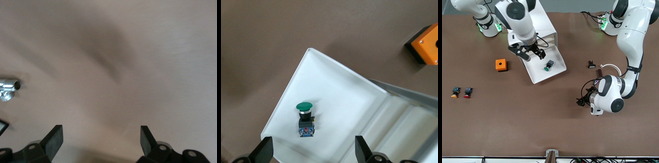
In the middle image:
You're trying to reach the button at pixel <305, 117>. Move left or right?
left
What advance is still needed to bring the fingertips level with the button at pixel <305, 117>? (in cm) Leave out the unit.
15.8
